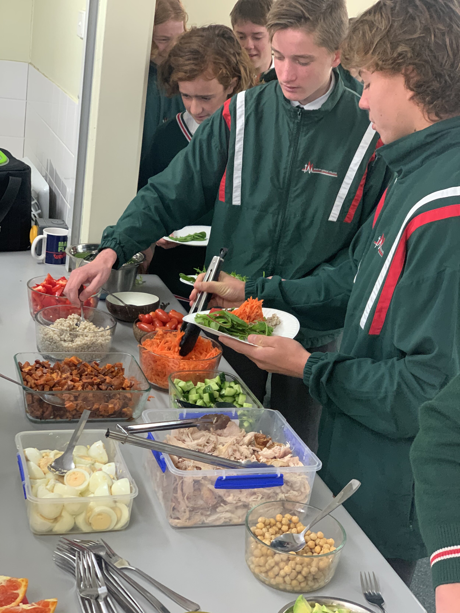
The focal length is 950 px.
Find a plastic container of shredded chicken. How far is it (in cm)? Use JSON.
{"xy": [222, 485], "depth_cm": 151.4}
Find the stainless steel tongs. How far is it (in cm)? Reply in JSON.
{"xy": [184, 452], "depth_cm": 151.7}
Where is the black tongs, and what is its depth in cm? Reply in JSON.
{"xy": [200, 306], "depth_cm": 207.1}
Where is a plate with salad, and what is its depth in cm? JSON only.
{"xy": [246, 322], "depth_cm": 197.3}
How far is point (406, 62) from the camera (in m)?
1.644
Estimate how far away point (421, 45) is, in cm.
163.5
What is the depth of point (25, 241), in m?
2.768
